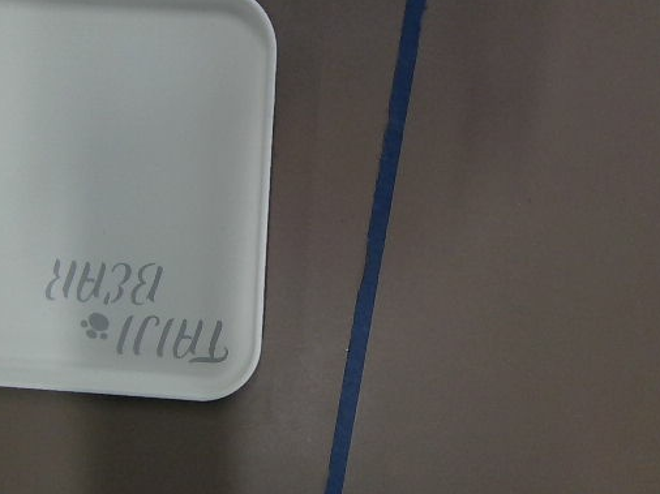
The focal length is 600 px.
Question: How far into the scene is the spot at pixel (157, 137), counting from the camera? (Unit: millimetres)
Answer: Estimated at 322 mm.

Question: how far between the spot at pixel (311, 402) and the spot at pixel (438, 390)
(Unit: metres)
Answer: About 0.073 m apart.

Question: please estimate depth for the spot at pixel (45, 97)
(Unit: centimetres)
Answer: 31.9 cm or so.

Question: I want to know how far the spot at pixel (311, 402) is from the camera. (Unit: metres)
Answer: Somewhere near 0.345 m.

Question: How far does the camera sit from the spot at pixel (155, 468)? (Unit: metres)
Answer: About 0.349 m.

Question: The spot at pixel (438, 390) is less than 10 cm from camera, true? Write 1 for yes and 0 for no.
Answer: 0

